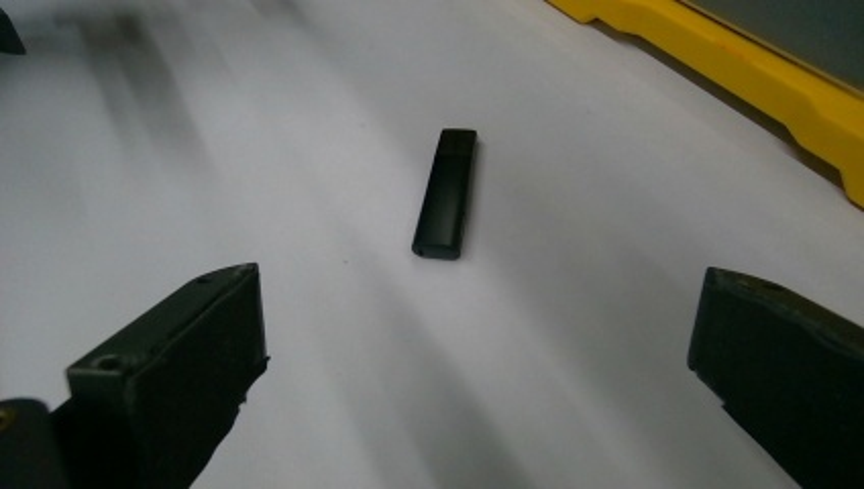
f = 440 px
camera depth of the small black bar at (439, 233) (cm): 17
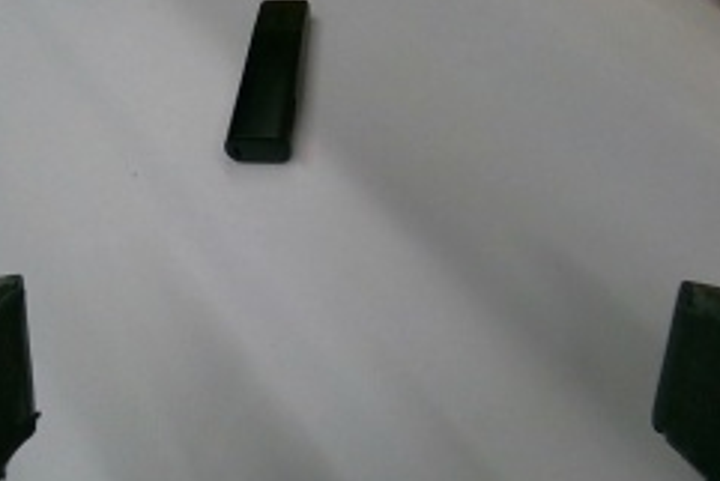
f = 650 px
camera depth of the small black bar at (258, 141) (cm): 18
